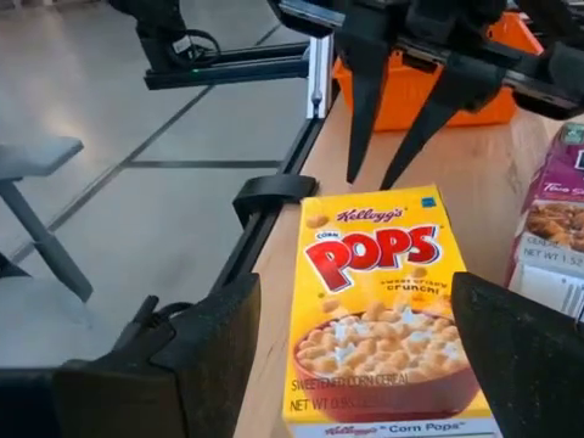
With the gripper at the image centre, which of its sides is more likely to bump the orange cereal box at (381, 382), right or left?
right
Would the orange cereal box at (381, 382) appear on the left or right if this photo were shown mirrored?
left
